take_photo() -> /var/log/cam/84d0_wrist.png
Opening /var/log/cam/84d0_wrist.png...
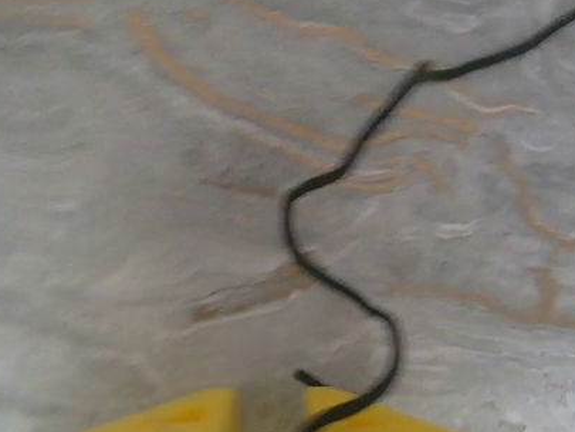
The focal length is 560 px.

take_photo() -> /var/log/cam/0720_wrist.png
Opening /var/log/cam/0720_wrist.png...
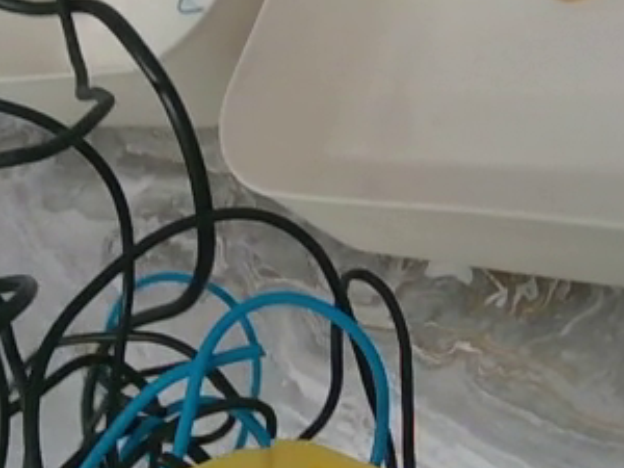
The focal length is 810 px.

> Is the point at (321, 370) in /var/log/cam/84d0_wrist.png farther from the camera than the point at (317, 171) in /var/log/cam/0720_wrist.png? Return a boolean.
false
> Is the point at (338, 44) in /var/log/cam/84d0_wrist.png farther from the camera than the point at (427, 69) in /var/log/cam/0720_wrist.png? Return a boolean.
false
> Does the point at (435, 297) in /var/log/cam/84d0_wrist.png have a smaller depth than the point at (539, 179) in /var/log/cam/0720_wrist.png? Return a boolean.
true
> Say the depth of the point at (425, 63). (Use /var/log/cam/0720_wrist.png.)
15.3 inches
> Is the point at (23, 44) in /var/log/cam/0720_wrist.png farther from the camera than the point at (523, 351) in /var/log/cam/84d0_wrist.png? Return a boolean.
true
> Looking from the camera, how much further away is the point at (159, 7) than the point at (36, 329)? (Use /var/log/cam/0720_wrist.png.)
3.0 inches
